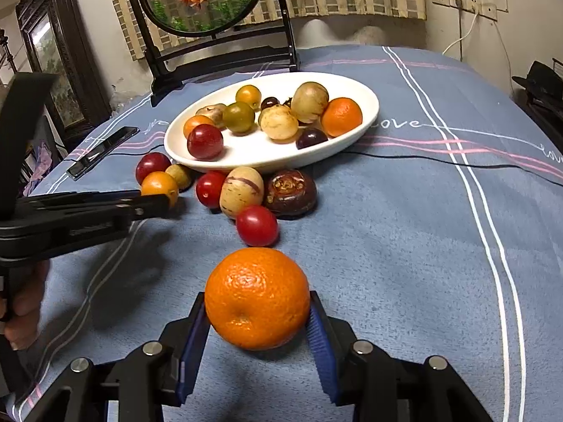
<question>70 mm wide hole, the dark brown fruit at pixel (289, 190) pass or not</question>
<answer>yes</answer>
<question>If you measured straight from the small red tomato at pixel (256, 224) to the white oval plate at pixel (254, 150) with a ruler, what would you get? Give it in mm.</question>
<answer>123 mm</answer>
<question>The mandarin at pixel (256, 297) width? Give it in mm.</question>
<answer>Somewhere near 42 mm.</answer>
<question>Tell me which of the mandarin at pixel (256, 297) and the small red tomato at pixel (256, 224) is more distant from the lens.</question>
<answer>The small red tomato lies farther out.</answer>
